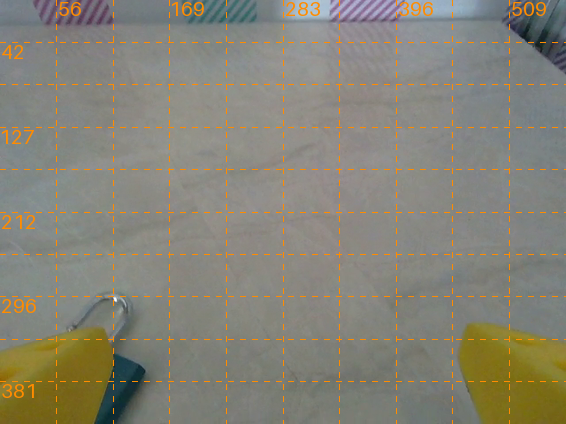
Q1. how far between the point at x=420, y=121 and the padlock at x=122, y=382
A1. 256 millimetres

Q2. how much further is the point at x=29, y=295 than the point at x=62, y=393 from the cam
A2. 92 millimetres

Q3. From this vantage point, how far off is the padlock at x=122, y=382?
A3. 130 millimetres

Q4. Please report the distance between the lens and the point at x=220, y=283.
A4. 171 millimetres

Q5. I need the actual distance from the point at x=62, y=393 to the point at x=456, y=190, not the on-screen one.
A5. 217 millimetres

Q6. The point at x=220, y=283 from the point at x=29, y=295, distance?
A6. 92 millimetres

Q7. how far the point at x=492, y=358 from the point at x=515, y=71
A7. 343 millimetres

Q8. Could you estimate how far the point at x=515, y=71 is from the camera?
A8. 324 millimetres

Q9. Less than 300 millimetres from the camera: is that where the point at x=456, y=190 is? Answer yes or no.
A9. yes

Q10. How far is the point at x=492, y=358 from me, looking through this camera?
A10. 80 millimetres

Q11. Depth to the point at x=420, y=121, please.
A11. 268 millimetres

